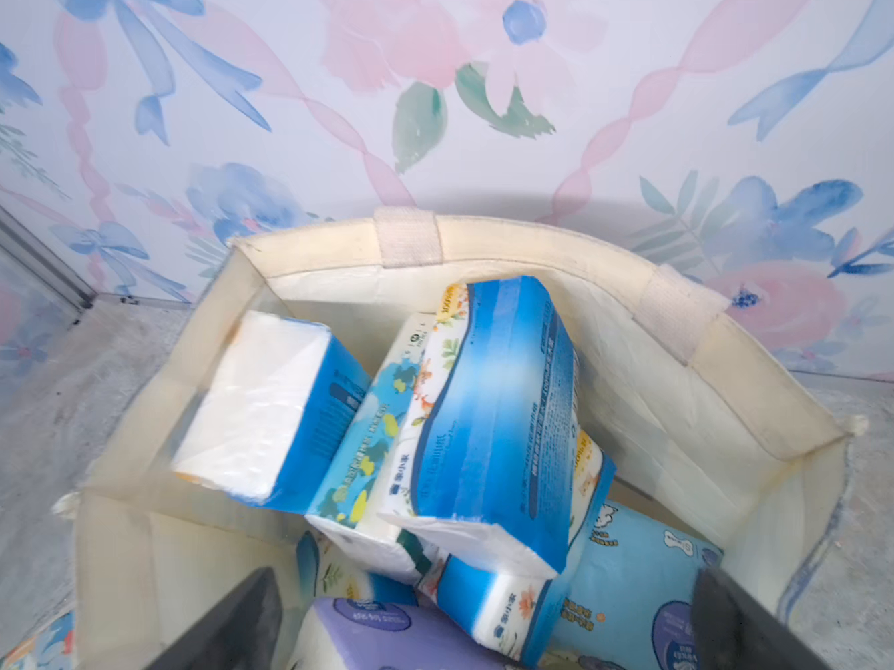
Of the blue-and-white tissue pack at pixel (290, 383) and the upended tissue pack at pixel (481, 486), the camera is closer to the upended tissue pack.
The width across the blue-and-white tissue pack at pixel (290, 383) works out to 0.076m.
